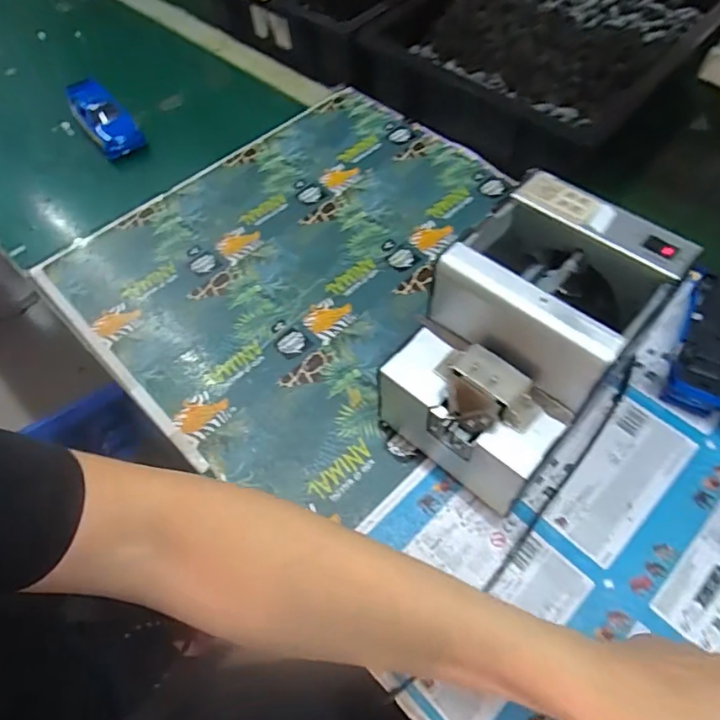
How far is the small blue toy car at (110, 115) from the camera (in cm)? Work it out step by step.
Edges: (74, 83), (132, 153)
Physical size ≈ 11.5 cm
Apparent size = √((132 − 74)² + (153 − 83)²) = 91 px
Focal length ≈ 540 px
Distance = focal length × physical size ÷ apparent size = 540 × 11.5 ÷ 91 = 68.2 cm
